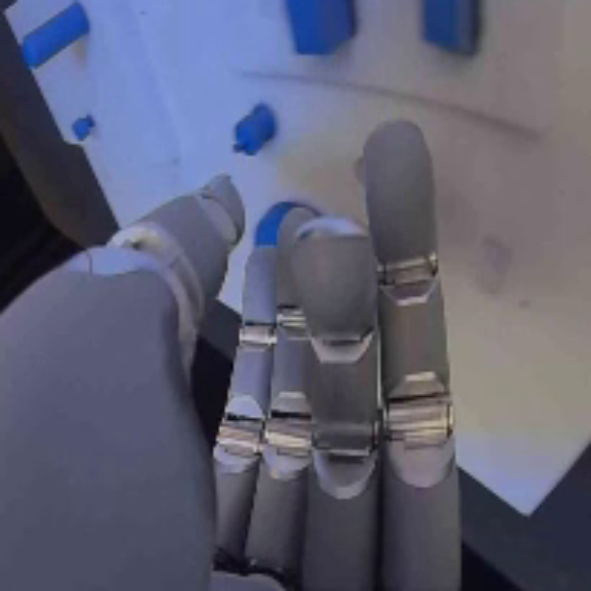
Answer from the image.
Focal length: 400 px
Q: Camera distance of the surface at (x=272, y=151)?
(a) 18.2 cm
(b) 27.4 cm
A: a
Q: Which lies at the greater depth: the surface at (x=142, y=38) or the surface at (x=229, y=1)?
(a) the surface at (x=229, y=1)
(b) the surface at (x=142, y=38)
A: b
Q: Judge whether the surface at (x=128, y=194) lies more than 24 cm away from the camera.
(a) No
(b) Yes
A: b
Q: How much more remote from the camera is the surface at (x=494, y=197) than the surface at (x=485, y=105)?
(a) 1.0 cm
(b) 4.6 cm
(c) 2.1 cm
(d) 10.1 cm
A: c
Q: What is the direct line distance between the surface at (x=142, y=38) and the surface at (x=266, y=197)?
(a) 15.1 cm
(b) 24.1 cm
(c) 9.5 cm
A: c
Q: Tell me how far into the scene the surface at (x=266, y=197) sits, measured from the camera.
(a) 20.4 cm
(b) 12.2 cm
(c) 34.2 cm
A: a
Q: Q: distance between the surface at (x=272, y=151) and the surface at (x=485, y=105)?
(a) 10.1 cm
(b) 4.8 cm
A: a
